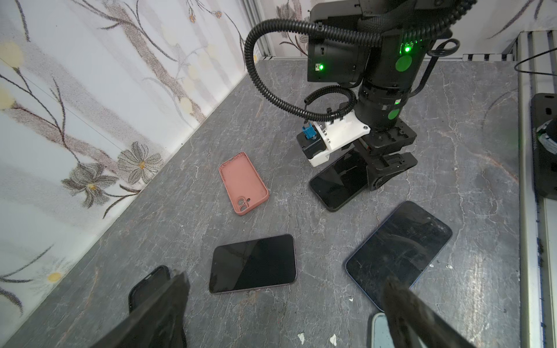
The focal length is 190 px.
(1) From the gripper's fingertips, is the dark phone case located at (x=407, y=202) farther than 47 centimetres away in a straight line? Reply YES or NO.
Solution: NO.
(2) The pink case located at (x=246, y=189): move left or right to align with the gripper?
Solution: Right.
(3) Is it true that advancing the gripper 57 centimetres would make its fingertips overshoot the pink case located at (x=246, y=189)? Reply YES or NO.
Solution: YES.
